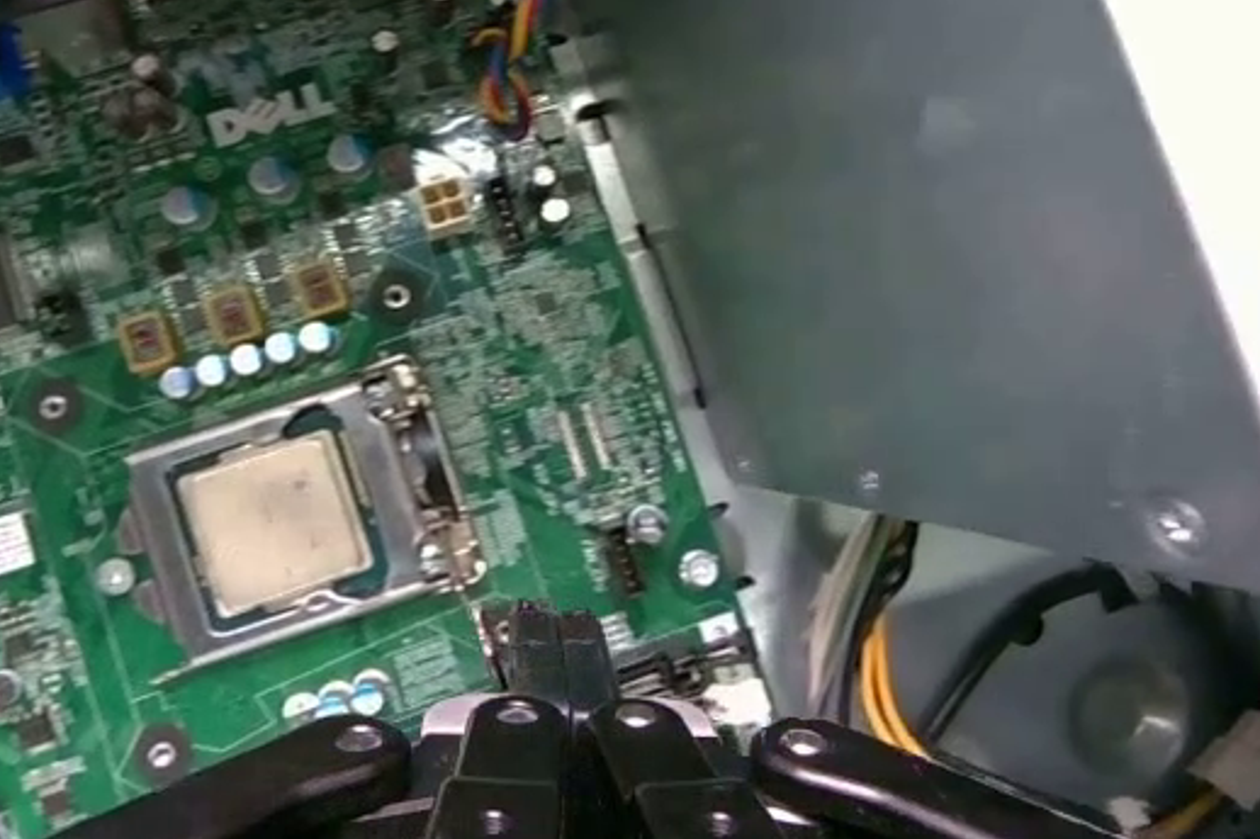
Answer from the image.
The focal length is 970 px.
To push the cpu off the nearer of the photo's left and right edges, which side of it do I poke, left or right? Right.
To move the cpu toward the middle of the image, do I slide it left or right? Right.
Relative to the green board @ (35, 356), is steering to the left a move toward or away from it? Toward.
